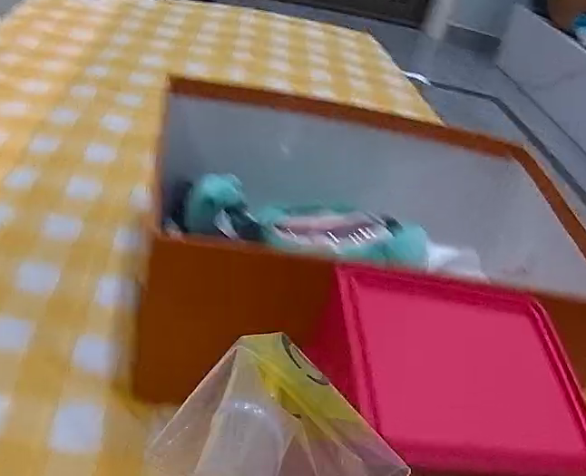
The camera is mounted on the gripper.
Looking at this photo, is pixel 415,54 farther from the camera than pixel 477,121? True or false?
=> true
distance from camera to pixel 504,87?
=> 2.48 m
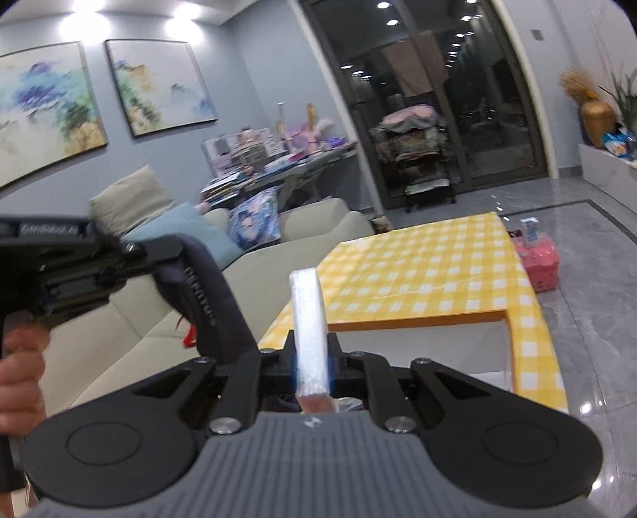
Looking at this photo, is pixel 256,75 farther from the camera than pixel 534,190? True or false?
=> true
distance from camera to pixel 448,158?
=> 2.24 m
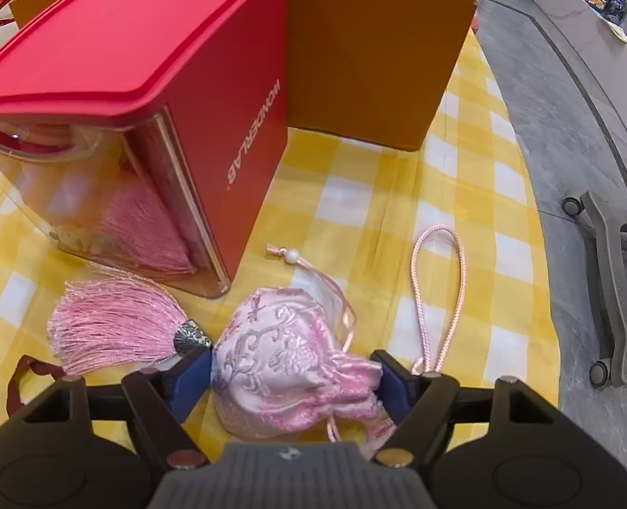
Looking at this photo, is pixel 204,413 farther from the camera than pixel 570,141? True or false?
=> false
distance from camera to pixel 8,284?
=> 0.15 m
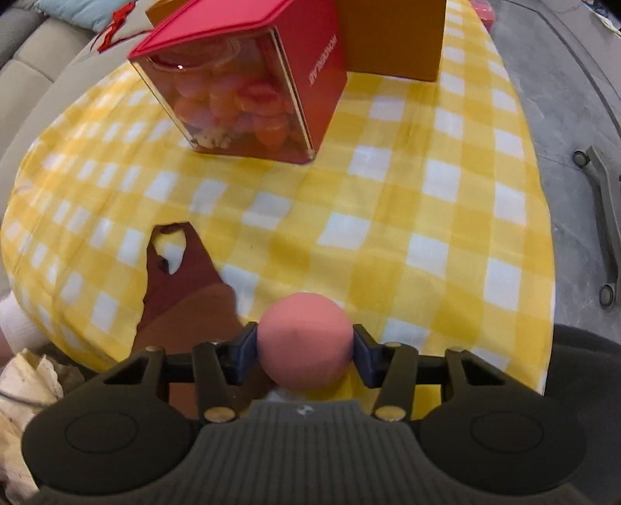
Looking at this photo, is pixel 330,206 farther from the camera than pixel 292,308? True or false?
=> true
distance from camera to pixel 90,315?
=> 0.20 m
